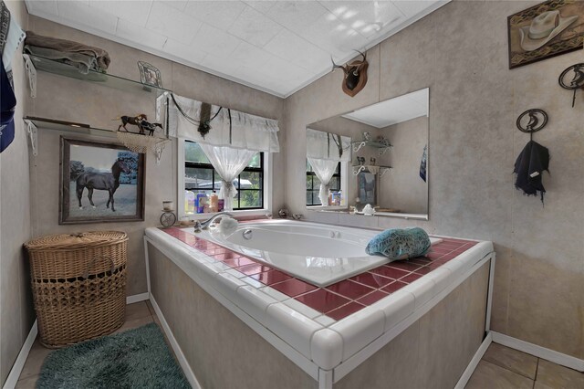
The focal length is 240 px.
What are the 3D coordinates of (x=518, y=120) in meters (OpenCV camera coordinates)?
(1.36, -0.44, 1.42)

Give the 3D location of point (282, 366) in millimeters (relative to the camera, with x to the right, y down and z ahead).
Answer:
(-25, 457, 631)

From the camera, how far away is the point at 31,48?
5.03 feet

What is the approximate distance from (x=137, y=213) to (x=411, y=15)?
277 cm

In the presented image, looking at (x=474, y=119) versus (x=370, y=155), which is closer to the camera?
(x=474, y=119)

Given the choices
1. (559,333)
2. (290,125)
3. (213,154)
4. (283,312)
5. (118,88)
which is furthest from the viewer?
(290,125)

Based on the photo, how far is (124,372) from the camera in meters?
1.30

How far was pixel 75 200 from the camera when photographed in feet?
6.16

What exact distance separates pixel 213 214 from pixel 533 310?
8.51 ft

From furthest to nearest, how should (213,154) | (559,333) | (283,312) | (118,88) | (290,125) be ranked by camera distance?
(290,125)
(213,154)
(118,88)
(559,333)
(283,312)

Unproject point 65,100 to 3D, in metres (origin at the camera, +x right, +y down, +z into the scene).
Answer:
(-1.74, -0.72, 1.83)

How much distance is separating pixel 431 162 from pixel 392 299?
56.0 inches

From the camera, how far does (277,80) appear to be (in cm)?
276

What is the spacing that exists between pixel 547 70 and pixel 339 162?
5.15 feet

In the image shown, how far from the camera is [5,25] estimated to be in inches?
36.4

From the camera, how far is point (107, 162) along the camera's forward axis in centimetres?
201

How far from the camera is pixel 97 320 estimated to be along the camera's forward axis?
64.1 inches

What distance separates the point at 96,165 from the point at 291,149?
199 centimetres

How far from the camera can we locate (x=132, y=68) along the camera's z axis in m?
2.10

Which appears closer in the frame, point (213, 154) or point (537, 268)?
point (537, 268)

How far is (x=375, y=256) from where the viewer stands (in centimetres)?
115

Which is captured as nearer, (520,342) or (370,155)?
(520,342)

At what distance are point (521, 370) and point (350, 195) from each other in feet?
5.27
